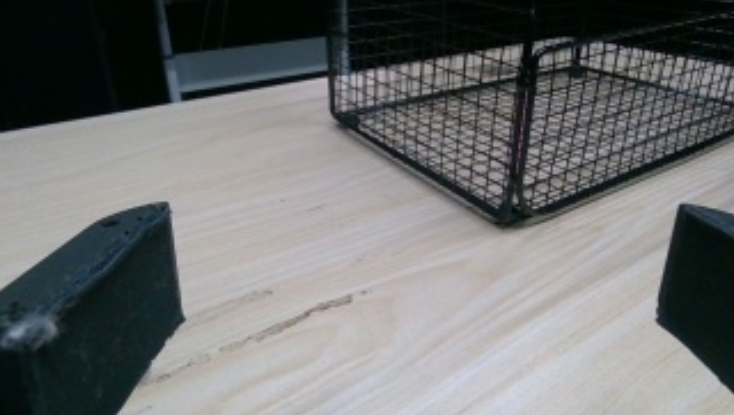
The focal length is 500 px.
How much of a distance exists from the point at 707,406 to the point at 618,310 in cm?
5.1

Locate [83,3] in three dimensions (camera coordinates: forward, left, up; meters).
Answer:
(1.561, 0.903, 0.651)

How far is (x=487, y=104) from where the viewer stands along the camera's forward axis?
457 millimetres

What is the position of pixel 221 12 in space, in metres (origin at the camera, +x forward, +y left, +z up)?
(2.111, 0.627, 0.840)

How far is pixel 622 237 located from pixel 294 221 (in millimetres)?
182

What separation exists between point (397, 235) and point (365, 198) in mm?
46

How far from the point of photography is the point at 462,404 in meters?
0.180

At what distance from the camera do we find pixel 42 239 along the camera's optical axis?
0.277 meters

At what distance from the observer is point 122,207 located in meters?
0.306

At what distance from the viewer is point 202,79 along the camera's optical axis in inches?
72.51

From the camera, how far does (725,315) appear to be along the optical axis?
65 mm

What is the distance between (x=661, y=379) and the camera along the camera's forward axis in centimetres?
18.7

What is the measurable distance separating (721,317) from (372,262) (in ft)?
0.636

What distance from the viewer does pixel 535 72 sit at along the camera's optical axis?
22.8 cm

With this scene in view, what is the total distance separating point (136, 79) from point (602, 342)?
211.9 centimetres

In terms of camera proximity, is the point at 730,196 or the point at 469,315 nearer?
the point at 469,315

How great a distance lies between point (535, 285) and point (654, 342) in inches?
2.10

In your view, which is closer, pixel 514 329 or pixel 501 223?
pixel 514 329

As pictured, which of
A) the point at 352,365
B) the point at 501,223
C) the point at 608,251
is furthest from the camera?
the point at 501,223

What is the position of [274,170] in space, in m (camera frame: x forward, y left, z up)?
(0.347, 0.064, 0.026)

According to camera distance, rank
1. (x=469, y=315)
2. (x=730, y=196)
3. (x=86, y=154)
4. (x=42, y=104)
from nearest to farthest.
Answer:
(x=469, y=315) → (x=730, y=196) → (x=86, y=154) → (x=42, y=104)

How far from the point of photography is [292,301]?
0.229m

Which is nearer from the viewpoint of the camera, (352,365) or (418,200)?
(352,365)
